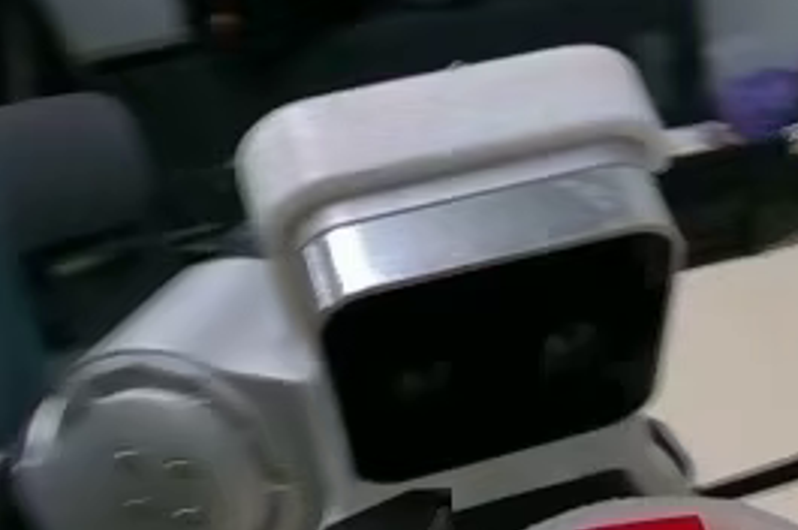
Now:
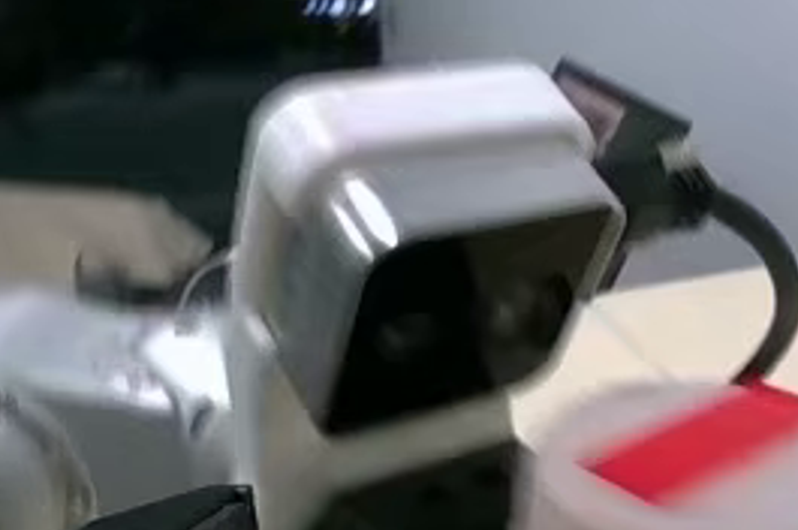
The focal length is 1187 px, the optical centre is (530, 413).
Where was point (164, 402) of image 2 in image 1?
hidden
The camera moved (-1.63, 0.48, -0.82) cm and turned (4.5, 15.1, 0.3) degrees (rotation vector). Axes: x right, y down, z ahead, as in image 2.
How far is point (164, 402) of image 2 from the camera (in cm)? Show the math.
In image 1: hidden, so can't triangulate
Depth ≈ 21.5 cm
